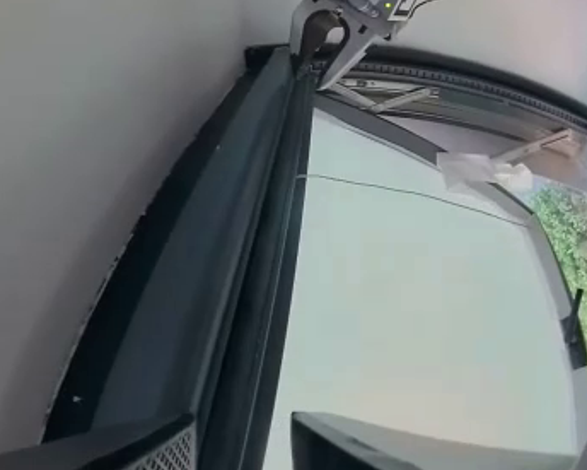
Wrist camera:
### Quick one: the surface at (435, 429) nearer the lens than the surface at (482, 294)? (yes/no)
yes

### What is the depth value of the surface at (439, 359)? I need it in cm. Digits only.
29.6

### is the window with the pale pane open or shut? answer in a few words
tilted open

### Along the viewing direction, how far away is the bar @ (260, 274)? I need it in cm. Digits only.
16.8

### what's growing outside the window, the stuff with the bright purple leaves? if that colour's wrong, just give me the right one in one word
green

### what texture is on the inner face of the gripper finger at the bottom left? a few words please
a fine criss-cross grid

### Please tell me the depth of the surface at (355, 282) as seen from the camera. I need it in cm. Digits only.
32.6

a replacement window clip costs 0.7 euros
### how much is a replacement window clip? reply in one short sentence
it costs 0.7 euros.

